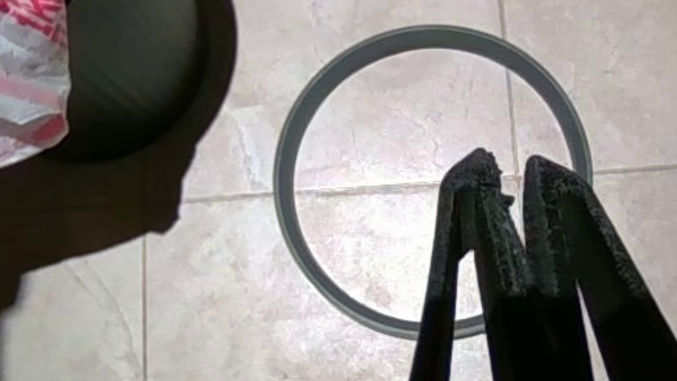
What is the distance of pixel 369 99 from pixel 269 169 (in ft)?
0.328

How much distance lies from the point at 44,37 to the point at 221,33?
33.8cm

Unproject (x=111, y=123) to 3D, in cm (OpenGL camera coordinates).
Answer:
(-16.2, 4.8, -64.8)

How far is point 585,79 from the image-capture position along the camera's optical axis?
2.317ft

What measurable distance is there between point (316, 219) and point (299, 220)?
0.014 meters

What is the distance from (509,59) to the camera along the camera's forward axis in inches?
27.90

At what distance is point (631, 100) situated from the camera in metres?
0.692

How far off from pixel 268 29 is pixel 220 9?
0.146ft

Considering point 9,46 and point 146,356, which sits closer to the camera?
point 9,46

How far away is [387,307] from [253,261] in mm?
114

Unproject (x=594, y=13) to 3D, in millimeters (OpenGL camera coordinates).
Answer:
(222, 153, -720)

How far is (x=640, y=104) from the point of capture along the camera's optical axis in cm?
69.0

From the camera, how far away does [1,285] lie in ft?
2.352

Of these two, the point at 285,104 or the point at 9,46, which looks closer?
the point at 9,46

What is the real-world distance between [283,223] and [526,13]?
0.272 metres

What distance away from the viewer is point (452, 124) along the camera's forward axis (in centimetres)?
70.0

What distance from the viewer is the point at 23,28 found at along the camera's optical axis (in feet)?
1.321

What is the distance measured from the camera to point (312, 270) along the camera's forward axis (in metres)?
0.683

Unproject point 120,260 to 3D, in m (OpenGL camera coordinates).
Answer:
(-0.171, -0.056, -0.709)

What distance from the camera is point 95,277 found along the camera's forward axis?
708mm

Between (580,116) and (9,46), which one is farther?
(580,116)
